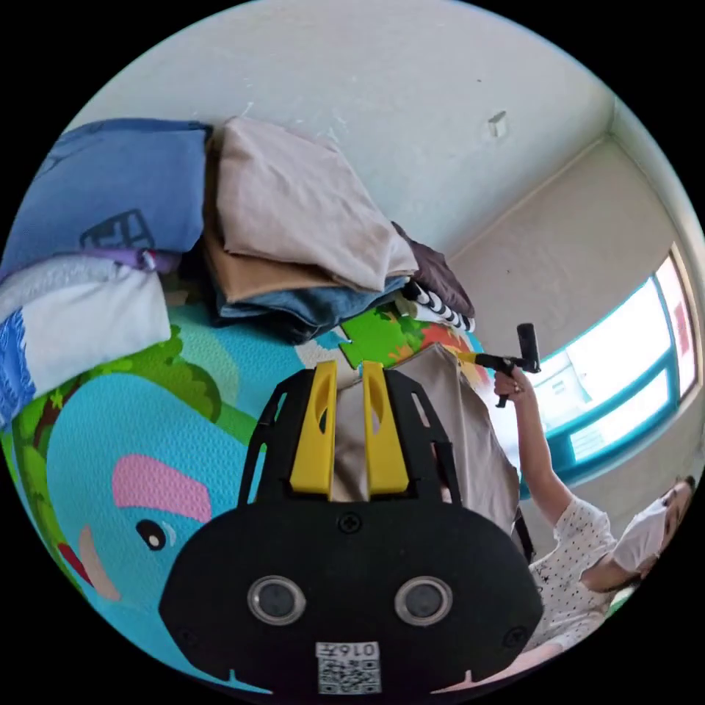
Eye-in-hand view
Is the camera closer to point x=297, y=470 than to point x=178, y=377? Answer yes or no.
yes
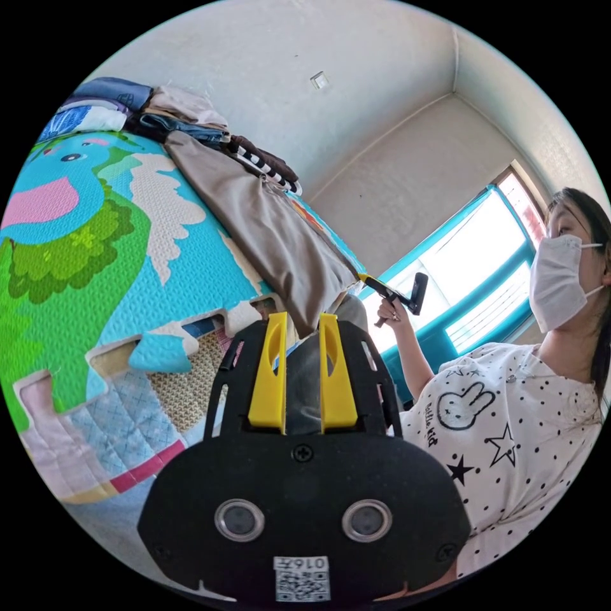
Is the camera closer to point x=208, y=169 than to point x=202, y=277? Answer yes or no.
no
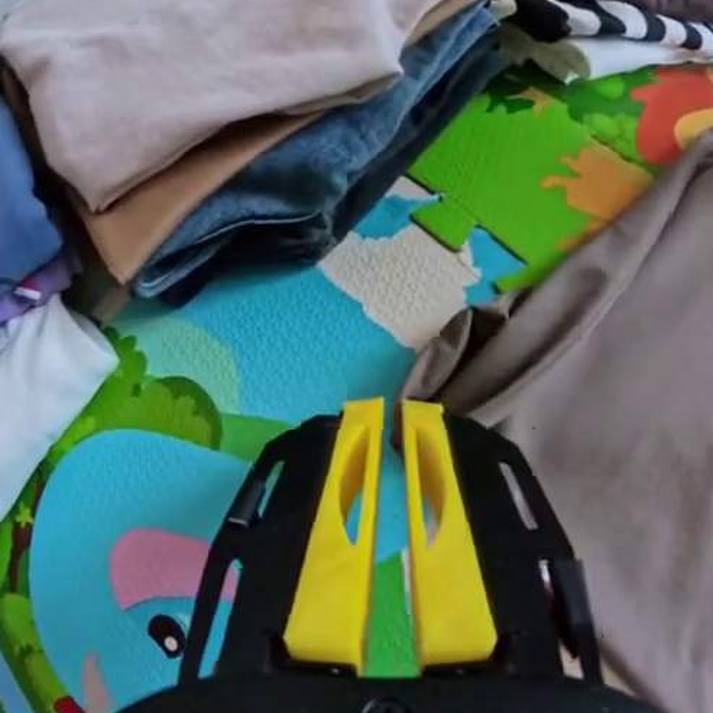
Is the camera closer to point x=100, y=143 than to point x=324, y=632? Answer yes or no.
no
